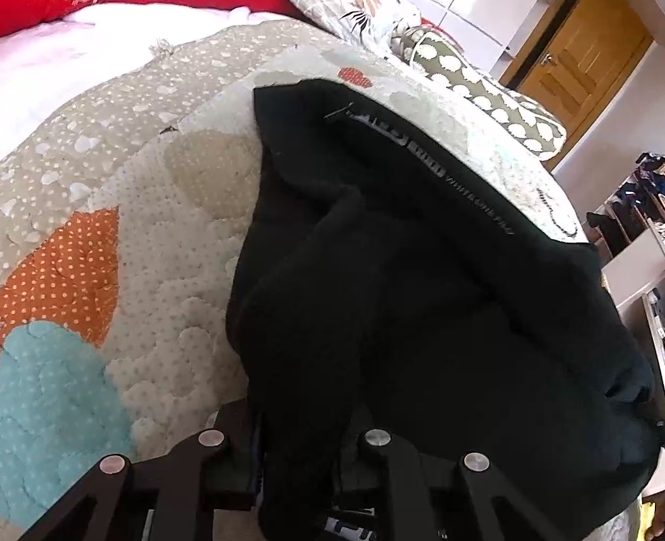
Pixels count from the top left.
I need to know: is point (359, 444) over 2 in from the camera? Yes.
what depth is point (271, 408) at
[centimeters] 8.9 cm.
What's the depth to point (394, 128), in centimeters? 19.6 cm.
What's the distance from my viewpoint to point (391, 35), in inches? 23.7 in.
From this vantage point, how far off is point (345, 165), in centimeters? 21.2 cm.
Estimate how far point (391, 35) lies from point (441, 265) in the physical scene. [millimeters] 667 mm.
